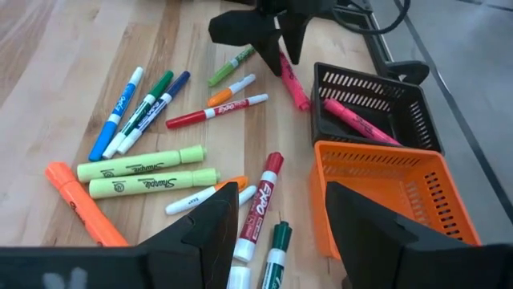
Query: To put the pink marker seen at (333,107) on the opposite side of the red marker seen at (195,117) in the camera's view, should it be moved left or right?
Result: Left.
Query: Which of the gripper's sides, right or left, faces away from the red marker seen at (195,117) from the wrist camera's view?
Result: Right.
